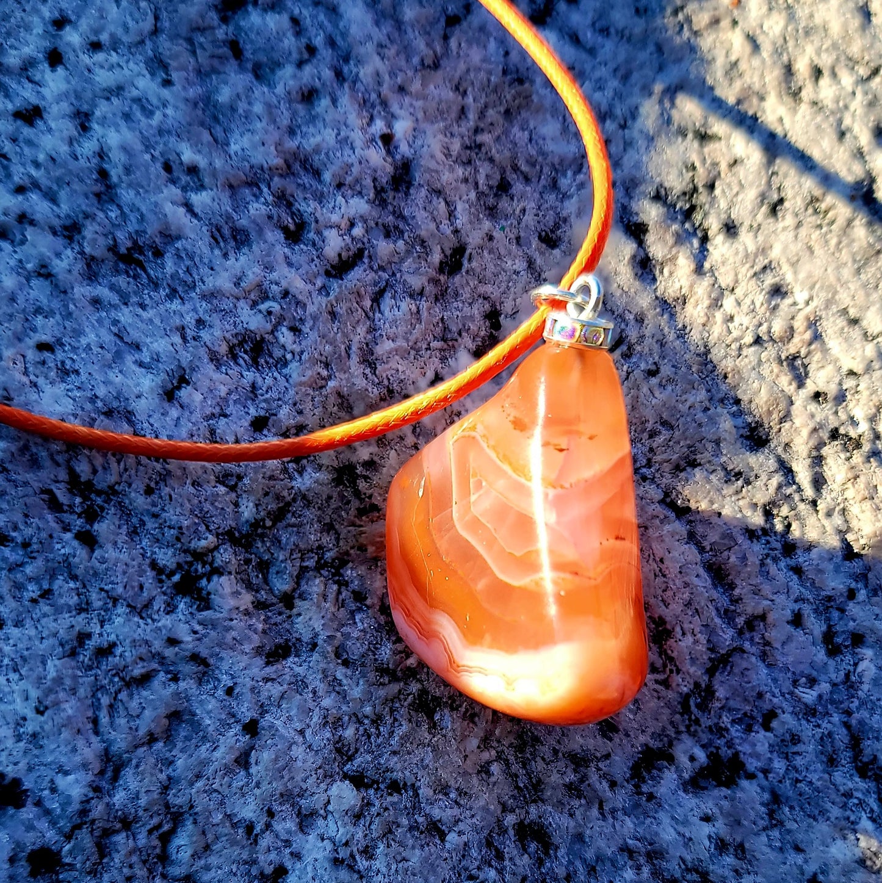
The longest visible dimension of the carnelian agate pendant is 0.033 m.
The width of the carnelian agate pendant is 0.023 m.
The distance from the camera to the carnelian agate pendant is 0.084 m.
